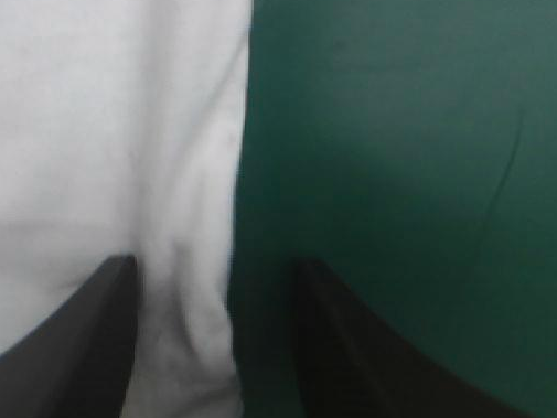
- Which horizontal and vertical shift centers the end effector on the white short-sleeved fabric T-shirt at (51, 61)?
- 1.3 inches to the left, 2.0 inches up
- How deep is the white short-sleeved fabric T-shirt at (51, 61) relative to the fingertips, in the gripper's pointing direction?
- ~0.4 inches
